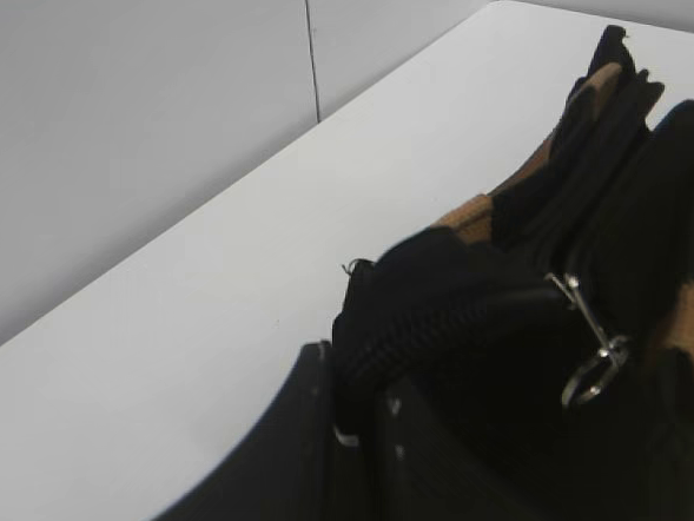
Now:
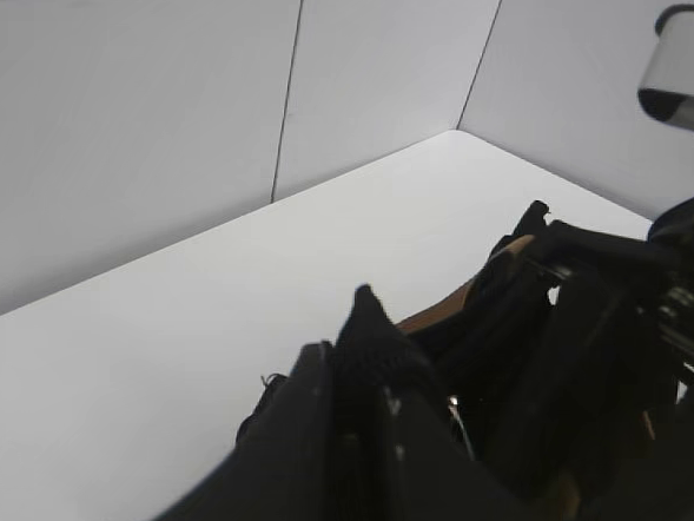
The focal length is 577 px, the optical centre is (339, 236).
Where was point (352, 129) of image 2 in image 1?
[384, 27]
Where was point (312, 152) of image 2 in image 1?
[348, 63]
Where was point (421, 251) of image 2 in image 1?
[486, 136]
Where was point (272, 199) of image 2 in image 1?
[319, 123]
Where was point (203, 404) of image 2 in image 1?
[300, 333]
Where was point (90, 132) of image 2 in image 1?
[119, 93]
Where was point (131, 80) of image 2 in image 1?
[144, 27]
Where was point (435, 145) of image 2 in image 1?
[477, 23]
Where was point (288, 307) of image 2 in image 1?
[360, 223]
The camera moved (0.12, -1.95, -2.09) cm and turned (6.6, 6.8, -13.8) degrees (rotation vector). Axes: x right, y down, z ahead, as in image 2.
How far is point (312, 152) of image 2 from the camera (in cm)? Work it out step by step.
Match in image 1: (348, 63)
Lens distortion: small
Corrected for the turn = (348, 63) rotated by (-6.6, -6.8, 13.8) degrees = (313, 131)
Disparity in y = 131 − 152 = -21 px
Pixels from centre = 131 − 236 = -105 px
Depth = (focal length × move down − pixels from centre × move ahead) / disparity = (577 × (-1.95) − (-105) × (-2.09)) / (-21) = (-1125.15 − 219.45) / (-21) = -1344.6 / (-21) = 64.0 cm
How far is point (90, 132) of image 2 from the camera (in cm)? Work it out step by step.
Match in image 1: (119, 93)
Lens distortion: small
Corrected for the turn = (119, 93) rotated by (-6.6, -6.8, 13.8) degrees = (79, 99)
Disparity in y = 99 − 132 = -33 px
Pixels from centre = 99 − 236 = -137 px
Depth = (focal length × move down − pixels from centre × move ahead) / disparity = (577 × (-1.95) − (-137) × (-2.09)) / (-33) = (-1125.15 − 286.33) / (-33) = -1411.48 / (-33) = 42.8 cm
